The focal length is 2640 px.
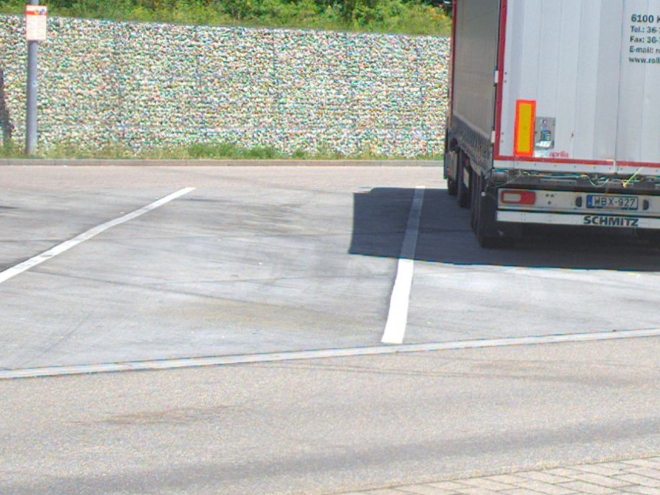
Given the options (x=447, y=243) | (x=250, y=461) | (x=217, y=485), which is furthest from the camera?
(x=447, y=243)

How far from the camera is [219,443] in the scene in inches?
497

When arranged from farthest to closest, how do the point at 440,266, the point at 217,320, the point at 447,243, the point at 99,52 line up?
the point at 99,52
the point at 447,243
the point at 440,266
the point at 217,320

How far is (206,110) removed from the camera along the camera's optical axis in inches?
2028

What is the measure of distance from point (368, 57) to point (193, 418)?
1614 inches

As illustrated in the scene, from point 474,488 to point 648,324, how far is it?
11391 millimetres

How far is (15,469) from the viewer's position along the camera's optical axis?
1163 centimetres

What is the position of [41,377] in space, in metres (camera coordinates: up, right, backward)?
(-0.80, -1.79, -16.50)

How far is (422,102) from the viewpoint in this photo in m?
55.4

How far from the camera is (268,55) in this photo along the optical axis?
5276 cm

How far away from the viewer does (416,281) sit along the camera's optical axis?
24.3m

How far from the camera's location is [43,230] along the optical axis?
2887cm

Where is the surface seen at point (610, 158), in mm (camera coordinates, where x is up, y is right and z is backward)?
(897, 2837, -26686)

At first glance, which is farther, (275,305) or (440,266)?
(440,266)

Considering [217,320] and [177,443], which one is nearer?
[177,443]

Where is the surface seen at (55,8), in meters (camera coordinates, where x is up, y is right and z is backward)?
(4.29, -4.97, -47.99)

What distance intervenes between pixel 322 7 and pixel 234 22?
3.57 metres

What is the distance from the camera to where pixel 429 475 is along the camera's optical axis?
37.5 feet

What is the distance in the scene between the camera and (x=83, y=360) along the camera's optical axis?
17.3 m

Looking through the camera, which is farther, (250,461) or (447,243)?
(447,243)

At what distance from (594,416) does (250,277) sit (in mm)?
10294

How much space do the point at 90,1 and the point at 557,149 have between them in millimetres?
26885

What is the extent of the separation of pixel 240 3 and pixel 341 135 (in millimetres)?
4132
